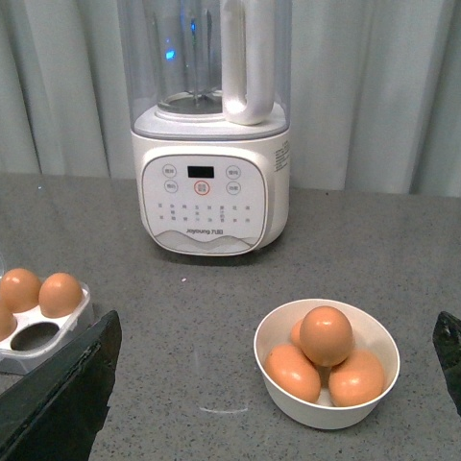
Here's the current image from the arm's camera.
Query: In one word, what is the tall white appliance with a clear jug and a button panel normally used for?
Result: Blending
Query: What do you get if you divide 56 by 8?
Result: It's 7
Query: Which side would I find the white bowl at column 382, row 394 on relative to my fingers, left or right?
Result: From what I can see, right.
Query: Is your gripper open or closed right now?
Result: It is open, with its two dark fingers wide apart.
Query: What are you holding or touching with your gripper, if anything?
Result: Nothing that can be seen
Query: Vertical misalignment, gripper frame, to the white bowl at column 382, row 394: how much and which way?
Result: Go 6.9 inches down.
